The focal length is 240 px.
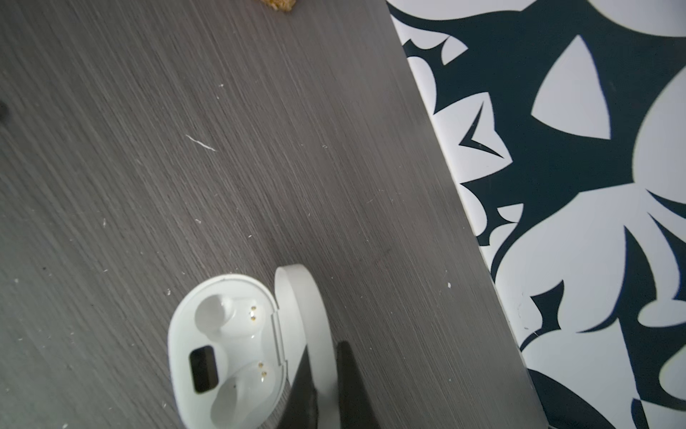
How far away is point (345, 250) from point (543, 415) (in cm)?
56.2

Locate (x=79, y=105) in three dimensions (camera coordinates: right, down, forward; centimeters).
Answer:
(-17.4, -7.3, 16.7)

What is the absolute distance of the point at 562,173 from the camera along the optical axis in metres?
0.331

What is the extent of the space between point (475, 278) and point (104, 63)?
20.06 inches

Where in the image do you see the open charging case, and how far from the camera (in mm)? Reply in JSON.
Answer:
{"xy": [226, 349], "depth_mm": 91}

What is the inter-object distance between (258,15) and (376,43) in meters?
0.175

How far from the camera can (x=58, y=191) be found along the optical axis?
15.6 cm

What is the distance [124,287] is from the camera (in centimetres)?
16.7

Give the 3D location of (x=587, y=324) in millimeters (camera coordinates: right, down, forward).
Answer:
(417, 161, 384)

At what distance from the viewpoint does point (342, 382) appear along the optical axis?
0.072 m

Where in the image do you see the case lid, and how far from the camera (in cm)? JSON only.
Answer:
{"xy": [300, 297], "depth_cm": 7.9}

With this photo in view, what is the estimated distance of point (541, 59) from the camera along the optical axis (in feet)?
0.984

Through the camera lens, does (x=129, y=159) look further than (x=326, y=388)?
Yes

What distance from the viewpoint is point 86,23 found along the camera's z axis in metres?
0.175

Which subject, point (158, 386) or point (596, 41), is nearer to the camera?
point (158, 386)

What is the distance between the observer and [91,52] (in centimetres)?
17.4

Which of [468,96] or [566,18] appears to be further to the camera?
[468,96]

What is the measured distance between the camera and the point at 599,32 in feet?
0.856

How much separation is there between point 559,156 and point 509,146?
5.9 centimetres
